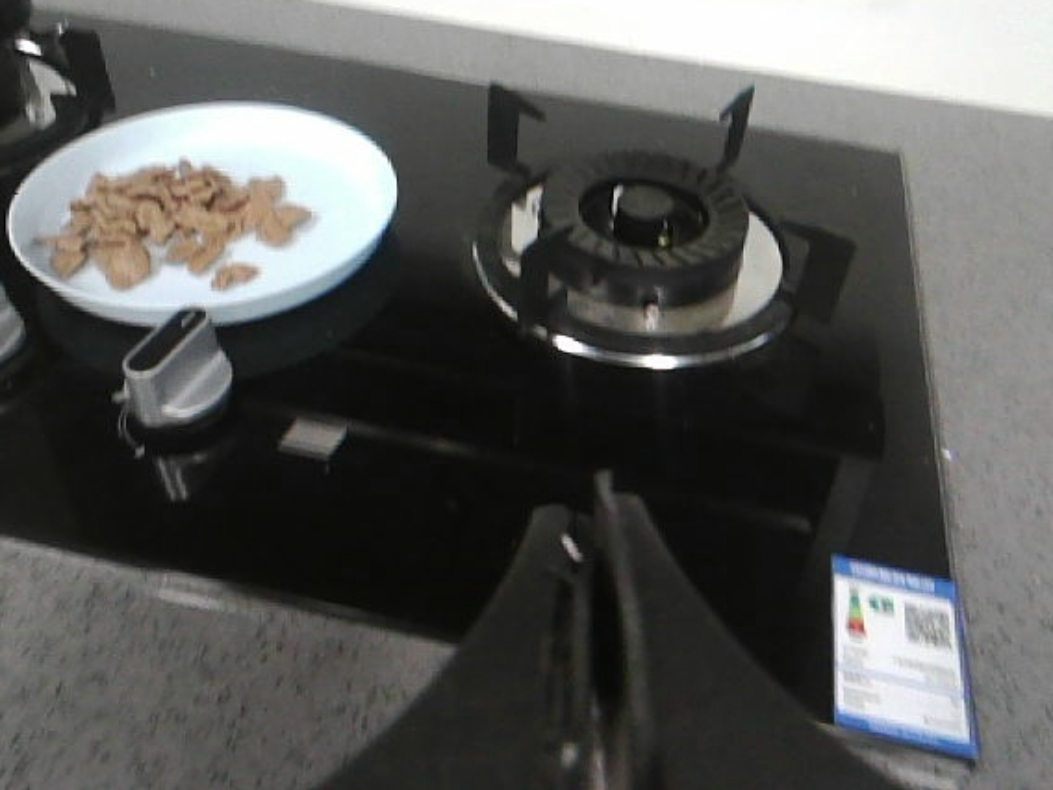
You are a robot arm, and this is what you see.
Find the true width of the energy sticker. I need it in cm. Reply in plain English. A gripper closing on the energy sticker needs an opening of about 4.7 cm.
